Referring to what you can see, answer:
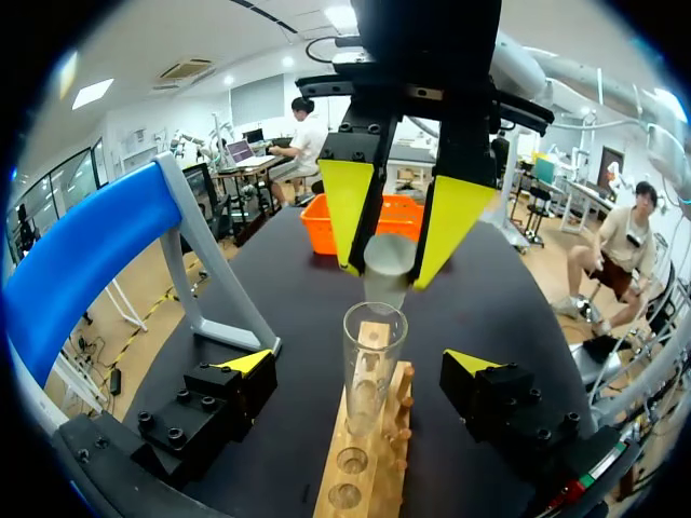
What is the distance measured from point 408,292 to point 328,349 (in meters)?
0.168

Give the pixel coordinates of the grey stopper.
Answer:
[389,257]

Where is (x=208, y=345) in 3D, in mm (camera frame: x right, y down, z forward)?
(-228, 118, 287)

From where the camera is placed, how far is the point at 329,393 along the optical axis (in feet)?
0.797

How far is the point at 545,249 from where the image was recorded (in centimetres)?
197.5

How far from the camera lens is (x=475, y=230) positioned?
1.891ft

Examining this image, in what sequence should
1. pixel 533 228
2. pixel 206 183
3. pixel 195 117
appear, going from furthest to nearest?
1. pixel 195 117
2. pixel 533 228
3. pixel 206 183

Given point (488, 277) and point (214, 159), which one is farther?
point (214, 159)

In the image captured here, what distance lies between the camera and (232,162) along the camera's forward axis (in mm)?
1701

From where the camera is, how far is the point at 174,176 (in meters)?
0.151

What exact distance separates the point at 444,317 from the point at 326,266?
0.240 m

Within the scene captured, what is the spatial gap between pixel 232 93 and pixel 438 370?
693.9cm

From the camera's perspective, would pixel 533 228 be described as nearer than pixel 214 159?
No

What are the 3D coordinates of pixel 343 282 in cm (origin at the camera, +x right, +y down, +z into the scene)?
(-2.3, 2.2, 40.9)

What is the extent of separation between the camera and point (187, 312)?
27.4 centimetres

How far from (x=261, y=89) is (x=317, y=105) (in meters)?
1.677

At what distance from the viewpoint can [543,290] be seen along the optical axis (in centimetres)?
144.2

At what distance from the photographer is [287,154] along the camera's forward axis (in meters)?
2.023
